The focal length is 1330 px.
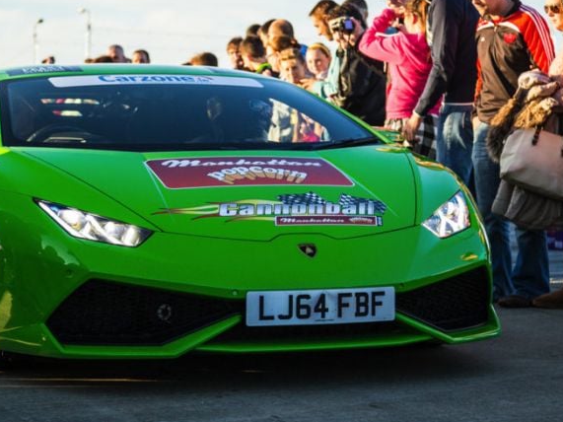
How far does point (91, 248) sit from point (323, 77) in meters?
5.76

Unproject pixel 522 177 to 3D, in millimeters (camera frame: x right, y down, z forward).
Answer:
(1274, -175, 7095)

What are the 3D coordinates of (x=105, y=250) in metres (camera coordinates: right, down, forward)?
(-0.61, 0.14, 4.63)

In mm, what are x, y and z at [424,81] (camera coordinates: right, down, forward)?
(891, -808, 8315)

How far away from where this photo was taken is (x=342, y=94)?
8861mm

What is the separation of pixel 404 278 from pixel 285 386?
1.89 ft

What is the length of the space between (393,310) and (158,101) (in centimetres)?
169

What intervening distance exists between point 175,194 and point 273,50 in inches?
230

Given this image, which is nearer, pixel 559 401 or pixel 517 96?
pixel 559 401

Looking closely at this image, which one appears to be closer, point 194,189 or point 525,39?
point 194,189

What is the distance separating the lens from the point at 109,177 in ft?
16.2

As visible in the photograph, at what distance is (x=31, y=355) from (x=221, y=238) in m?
0.97

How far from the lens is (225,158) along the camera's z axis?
5.25m

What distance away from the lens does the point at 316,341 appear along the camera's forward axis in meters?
4.75

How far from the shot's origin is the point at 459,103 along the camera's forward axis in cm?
788

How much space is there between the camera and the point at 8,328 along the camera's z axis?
4798 millimetres

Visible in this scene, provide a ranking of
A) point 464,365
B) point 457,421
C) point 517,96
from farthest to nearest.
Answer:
point 517,96, point 464,365, point 457,421

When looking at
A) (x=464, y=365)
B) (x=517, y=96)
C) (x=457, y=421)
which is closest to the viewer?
(x=457, y=421)

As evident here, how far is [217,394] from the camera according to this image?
462cm

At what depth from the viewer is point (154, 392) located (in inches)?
184

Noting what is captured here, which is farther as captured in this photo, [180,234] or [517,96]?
[517,96]

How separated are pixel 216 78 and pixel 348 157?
111cm

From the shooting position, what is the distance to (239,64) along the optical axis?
12130mm
